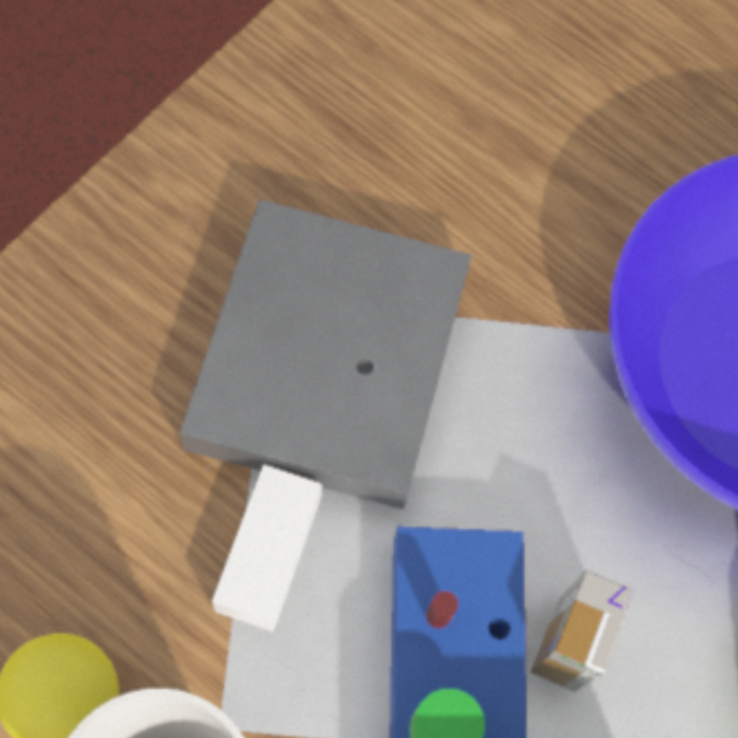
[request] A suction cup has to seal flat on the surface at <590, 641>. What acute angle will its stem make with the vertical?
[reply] 0 deg.
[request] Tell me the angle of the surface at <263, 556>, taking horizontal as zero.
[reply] 0 deg.
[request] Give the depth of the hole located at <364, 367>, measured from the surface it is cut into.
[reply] 0.6 cm.
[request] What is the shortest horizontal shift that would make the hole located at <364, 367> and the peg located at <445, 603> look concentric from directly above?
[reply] 13.9 cm.
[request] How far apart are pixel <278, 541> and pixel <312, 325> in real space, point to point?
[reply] 12.0 cm.
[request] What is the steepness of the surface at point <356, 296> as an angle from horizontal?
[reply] 0 deg.
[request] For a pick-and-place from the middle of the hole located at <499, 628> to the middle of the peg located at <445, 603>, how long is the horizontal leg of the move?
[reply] 3.1 cm.
